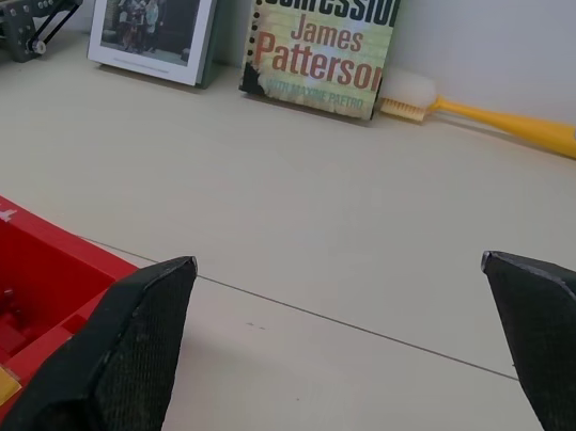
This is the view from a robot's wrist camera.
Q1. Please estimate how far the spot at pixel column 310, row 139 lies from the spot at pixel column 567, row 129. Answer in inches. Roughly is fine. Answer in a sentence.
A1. Taking depth into account, the spot at pixel column 310, row 139 and the spot at pixel column 567, row 129 are 13 in apart.

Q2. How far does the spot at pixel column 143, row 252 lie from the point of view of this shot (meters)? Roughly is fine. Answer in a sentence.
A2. The distance from the camera to the spot at pixel column 143, row 252 is 0.31 m.

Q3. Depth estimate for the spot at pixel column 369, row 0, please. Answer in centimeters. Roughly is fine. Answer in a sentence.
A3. The estimated depth of the spot at pixel column 369, row 0 from the camera is 50 cm.

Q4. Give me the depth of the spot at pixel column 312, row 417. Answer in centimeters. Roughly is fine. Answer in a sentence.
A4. Measured from the camera, the spot at pixel column 312, row 417 is 22 cm away.

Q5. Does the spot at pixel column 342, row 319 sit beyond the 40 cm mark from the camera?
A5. no

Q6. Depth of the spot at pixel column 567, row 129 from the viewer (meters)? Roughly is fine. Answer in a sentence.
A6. The z-distance from the camera to the spot at pixel column 567, row 129 is 0.53 m.

